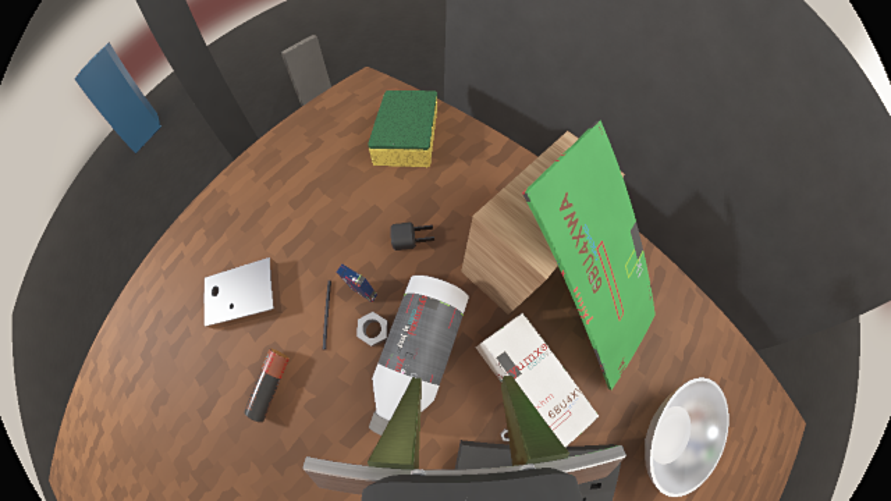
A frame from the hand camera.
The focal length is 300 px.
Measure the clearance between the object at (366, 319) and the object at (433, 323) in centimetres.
0.6
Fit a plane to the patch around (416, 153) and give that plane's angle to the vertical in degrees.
2
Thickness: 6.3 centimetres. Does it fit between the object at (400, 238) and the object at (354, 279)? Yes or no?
No.
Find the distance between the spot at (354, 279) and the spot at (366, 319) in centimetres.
4.4
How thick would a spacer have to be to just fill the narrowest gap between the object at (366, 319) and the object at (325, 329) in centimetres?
3.2
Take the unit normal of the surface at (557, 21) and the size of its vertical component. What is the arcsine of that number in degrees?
0
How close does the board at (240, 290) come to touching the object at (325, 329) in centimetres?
4.8
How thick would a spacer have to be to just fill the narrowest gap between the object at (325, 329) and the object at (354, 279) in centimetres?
2.2
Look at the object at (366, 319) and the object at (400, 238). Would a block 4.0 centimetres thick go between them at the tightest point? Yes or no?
Yes.
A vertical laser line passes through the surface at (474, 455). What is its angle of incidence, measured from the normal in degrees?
0
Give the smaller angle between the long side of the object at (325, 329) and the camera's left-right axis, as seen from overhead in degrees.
88
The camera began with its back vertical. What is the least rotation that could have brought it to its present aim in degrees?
66
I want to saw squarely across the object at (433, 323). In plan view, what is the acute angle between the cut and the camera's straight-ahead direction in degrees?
72
